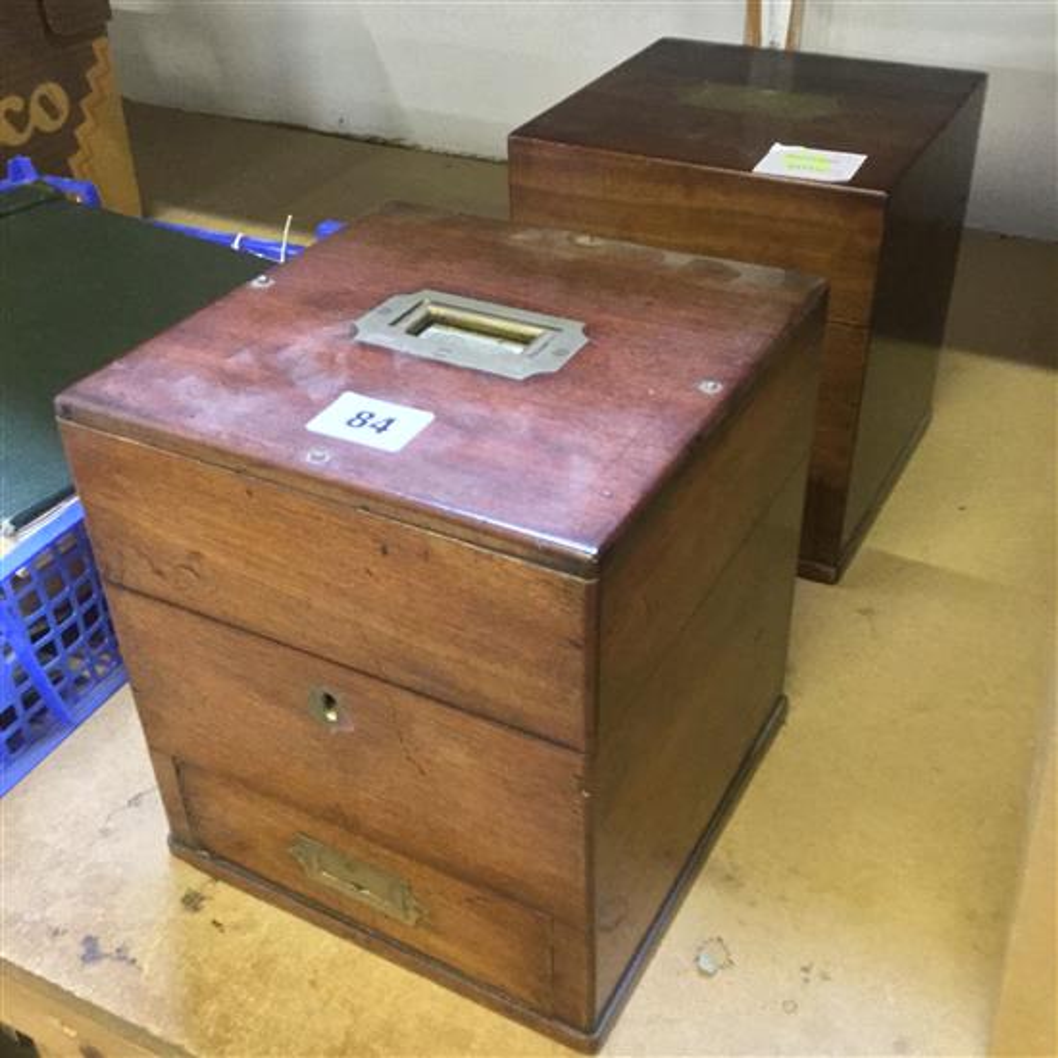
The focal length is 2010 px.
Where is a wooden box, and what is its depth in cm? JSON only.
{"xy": [841, 233], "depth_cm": 86.7}
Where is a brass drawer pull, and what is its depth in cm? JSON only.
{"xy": [356, 880], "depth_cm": 74.2}
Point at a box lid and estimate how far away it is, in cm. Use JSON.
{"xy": [474, 420], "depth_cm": 66.7}
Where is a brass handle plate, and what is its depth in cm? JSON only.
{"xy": [472, 333], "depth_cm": 73.1}
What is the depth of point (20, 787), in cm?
85.0
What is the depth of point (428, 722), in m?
0.671
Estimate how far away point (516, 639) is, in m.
0.630
